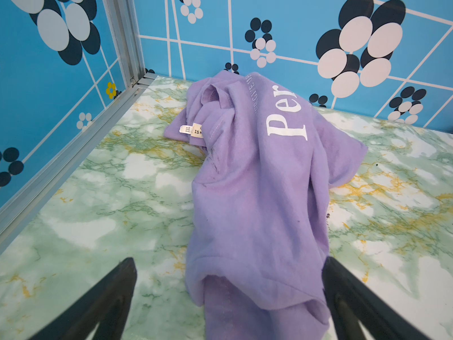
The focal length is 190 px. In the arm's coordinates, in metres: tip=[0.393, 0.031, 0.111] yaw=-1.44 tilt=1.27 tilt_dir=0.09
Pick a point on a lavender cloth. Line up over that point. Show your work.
Lavender cloth: pixel (279, 155)
Spot straight below the gripper: (212, 309)
Offset right in the picture ~ 0.061 m
Offset up in the picture ~ 0.112 m
Picture right, in the arm's axes = (cos(yaw), sin(yaw)) = (cos(-1.44), sin(-1.44)) = (0.130, -0.991)
Picture up, in the arm's axes = (-sin(yaw), cos(yaw)) = (0.991, 0.130)
Move = offset right * picture right + offset up * picture up = 0.061 * (0.130, -0.991) + 0.112 * (0.991, 0.130) = (0.119, -0.046) m
Target = tip + move = (0.393, 0.031) + (0.119, -0.046) = (0.512, -0.015) m
Distance to move = sqrt(0.119**2 + (-0.046)**2) = 0.128 m
Lined up already (within 0.02 m)? 0.128 >= 0.02, so no
